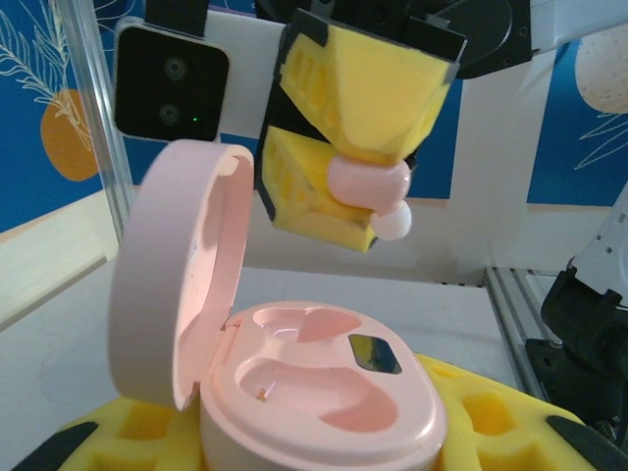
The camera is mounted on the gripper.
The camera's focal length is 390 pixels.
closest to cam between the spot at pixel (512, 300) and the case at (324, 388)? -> the case at (324, 388)
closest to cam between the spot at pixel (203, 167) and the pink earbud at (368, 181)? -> the spot at pixel (203, 167)
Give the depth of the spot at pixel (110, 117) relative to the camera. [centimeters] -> 73.2 centimeters
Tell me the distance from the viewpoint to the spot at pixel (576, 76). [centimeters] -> 55.8 centimeters
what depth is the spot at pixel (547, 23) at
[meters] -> 0.219 meters
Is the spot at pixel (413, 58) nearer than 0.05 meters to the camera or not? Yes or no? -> no
